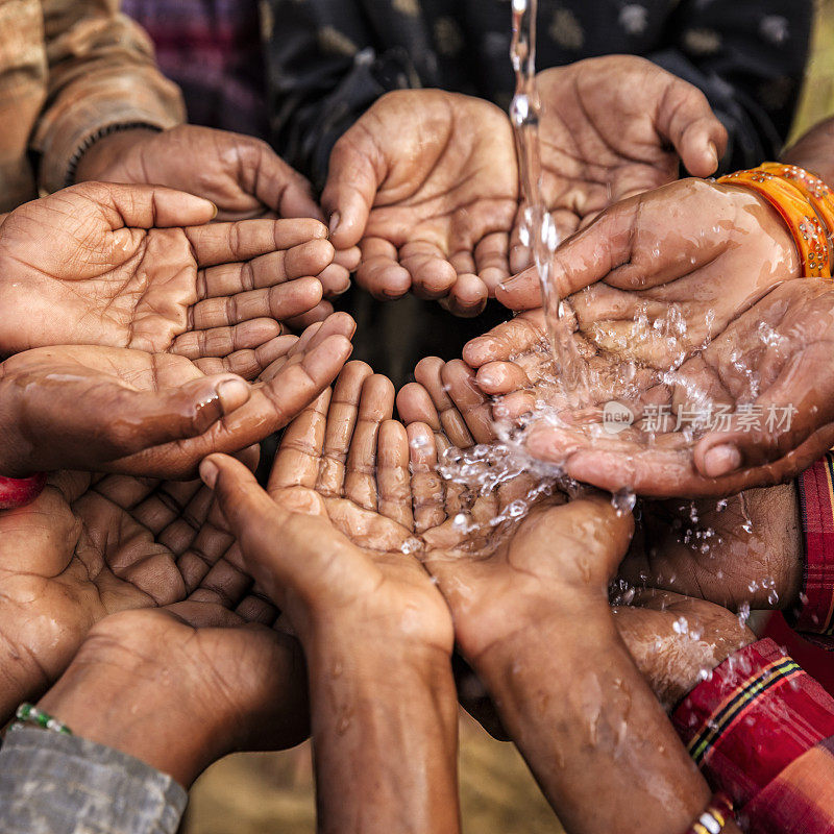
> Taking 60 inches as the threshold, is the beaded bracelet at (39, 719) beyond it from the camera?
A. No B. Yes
A
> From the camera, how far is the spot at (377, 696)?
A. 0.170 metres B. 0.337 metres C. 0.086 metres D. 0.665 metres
D
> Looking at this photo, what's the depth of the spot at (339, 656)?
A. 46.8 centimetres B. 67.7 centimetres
B
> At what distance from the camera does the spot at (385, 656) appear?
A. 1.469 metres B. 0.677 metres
B
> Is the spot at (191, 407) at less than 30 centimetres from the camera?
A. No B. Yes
A
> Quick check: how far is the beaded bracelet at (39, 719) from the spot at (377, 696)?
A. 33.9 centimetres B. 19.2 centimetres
B
